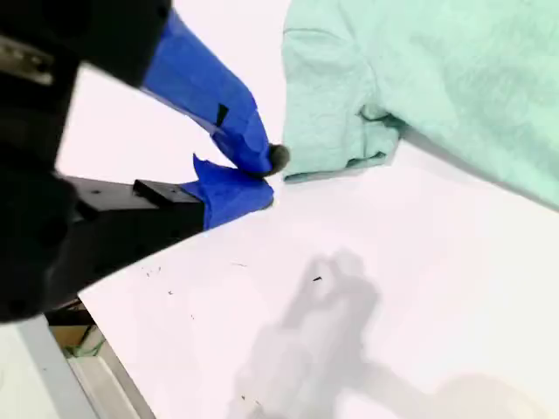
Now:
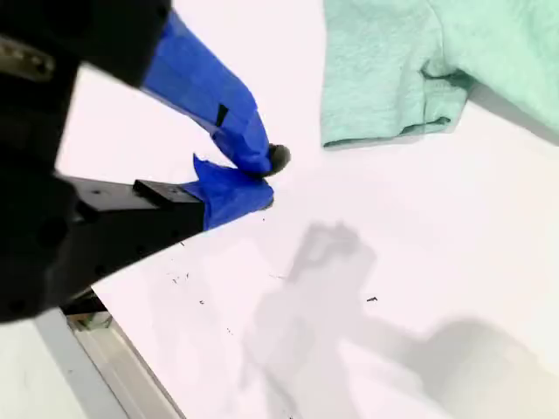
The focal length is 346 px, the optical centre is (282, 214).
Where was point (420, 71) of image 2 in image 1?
[359, 114]
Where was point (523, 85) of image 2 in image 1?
[439, 125]
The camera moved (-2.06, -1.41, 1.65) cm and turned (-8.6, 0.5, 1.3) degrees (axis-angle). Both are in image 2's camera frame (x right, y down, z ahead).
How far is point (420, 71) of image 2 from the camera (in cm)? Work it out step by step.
Match in image 1: (359, 114)
Lens distortion: small
Without the rotation = (359, 114) rotated by (8.6, -0.5, -1.3) degrees = (357, 53)
Shift in x = 357 - 420 = -63 px
Pixels from centre = 357 - 282 = 75 px
Depth = (focal length * move right - pixels from centre * move ahead) / shift = (346 * (-2.06) - 75 * 1.65) / (-63) = (-712.76 - 123.75) / (-63) = -836.51 / (-63) = 13.3 cm
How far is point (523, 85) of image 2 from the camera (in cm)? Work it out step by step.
Match in image 1: (439, 125)
Lens distortion: small
Without the rotation = (439, 125) rotated by (8.6, -0.5, -1.3) degrees = (441, 64)
Shift in x = 441 - 523 = -82 px
Pixels from centre = 441 - 282 = 159 px
Depth = (focal length * move right - pixels from centre * move ahead) / shift = (346 * (-2.06) - 159 * 1.65) / (-82) = (-712.76 - 262.35) / (-82) = -975.11 / (-82) = 11.9 cm
